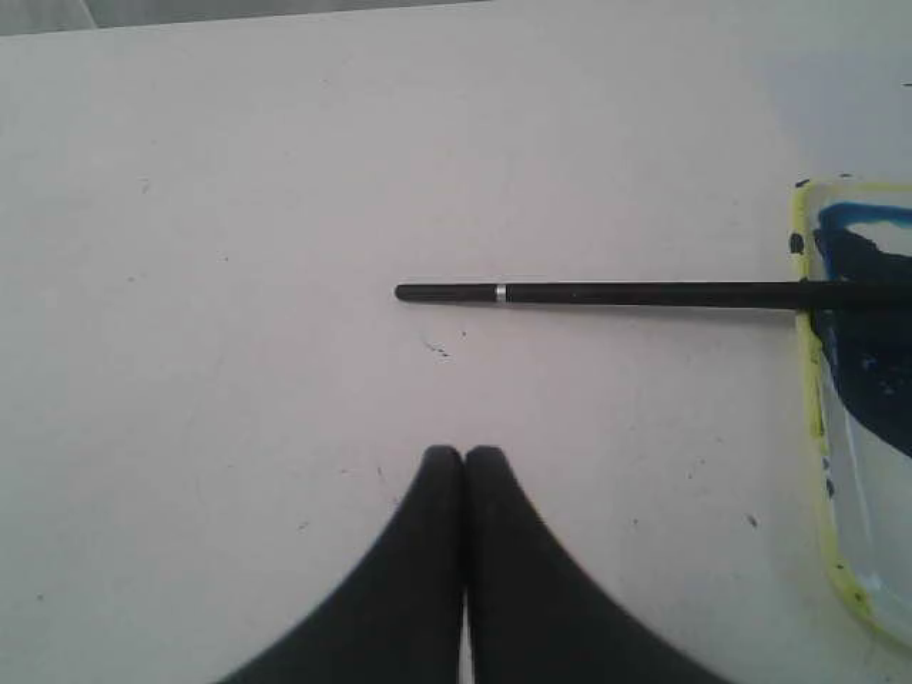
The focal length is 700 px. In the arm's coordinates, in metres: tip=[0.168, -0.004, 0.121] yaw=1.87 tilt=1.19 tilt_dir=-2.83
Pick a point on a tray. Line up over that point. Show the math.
Tray: pixel (818, 413)
Spot straight below the gripper: below the image
Error right in the image ≈ 0.131 m
Error up in the image ≈ 0.105 m
Image right, in the arm's axes = (cos(yaw), sin(yaw)) = (cos(1.87), sin(1.87)) = (-0.295, 0.956)
Image up, in the arm's axes = (-sin(yaw), cos(yaw)) = (-0.956, -0.295)
Move = error right × image right + error up × image up = 0.131 × (-0.295, 0.956) + 0.105 × (-0.956, -0.295) = (-0.139, 0.094) m
Target = tip + move = (0.168, -0.004) + (-0.139, 0.094) = (0.029, 0.090) m
Distance to move = √((-0.139)² + 0.094²) = 0.168 m
Lined up before the move (within 0.02 m)? 0.168 ≥ 0.02, so no
